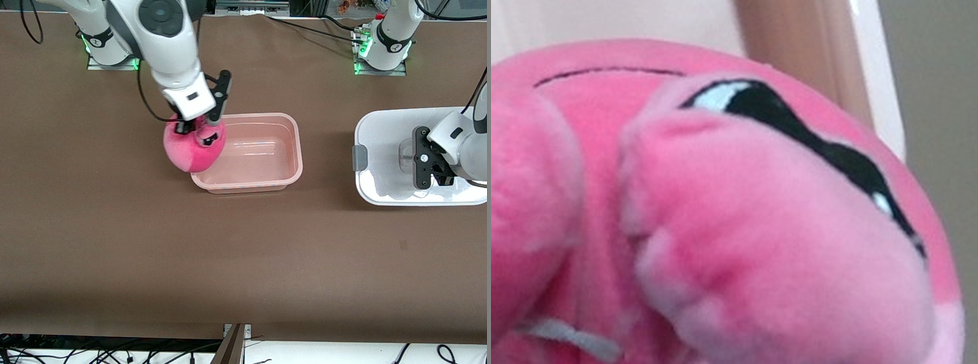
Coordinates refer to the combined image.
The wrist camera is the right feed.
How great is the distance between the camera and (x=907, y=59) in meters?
0.453

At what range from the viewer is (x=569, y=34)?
0.427 m

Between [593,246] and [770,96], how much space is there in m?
0.041

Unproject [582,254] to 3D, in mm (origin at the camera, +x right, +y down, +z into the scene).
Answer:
(-27, 13, 126)

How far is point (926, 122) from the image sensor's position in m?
0.461

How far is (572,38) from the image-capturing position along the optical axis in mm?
427

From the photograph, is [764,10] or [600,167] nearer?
[600,167]

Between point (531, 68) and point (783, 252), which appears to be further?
point (531, 68)

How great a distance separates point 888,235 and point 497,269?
6.0 centimetres

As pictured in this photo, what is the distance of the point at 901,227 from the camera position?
128 millimetres

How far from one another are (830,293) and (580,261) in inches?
1.79

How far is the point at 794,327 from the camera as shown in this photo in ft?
0.339

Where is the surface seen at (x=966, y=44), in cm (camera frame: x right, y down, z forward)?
(14.0, -8.5, 45.4)

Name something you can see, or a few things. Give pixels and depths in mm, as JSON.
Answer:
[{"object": "toy", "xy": [723, 211], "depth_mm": 111}]

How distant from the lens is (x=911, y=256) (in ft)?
0.380

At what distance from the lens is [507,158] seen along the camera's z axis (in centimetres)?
11.5

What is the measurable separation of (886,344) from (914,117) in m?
0.372

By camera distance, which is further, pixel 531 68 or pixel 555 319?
pixel 531 68
